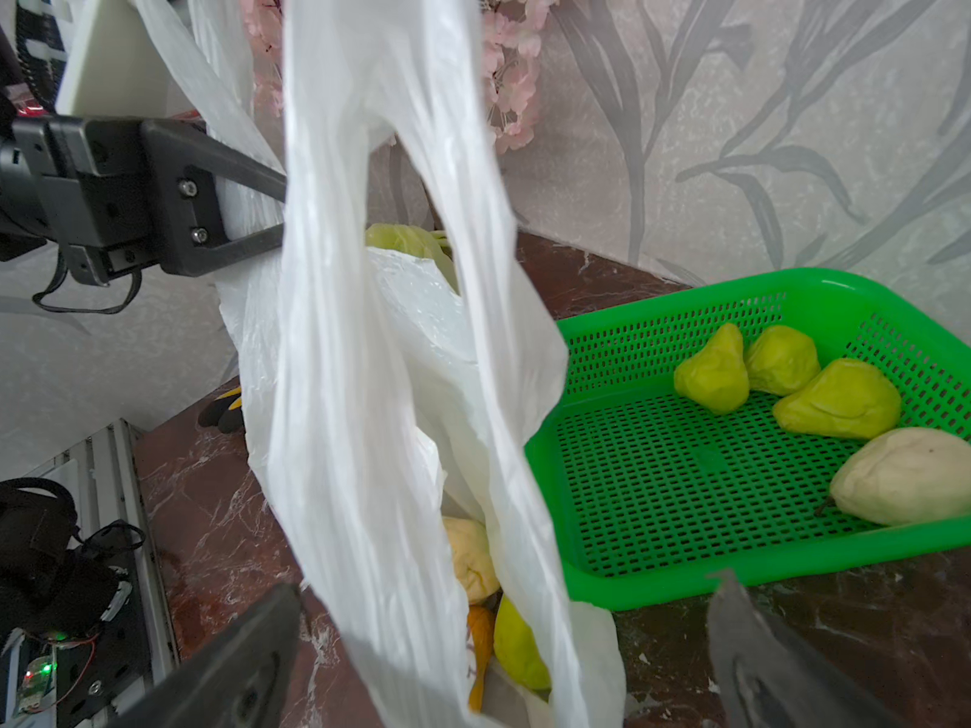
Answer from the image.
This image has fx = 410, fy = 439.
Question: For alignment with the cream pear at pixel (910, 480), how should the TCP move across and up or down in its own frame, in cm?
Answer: Right by 30.0 centimeters / down by 11.7 centimeters.

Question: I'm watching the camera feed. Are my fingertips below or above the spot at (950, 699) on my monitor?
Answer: Above.

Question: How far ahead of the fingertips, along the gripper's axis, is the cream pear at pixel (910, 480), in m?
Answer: Approximately 0.174 meters.

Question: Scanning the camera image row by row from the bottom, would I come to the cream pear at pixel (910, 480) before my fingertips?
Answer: No.

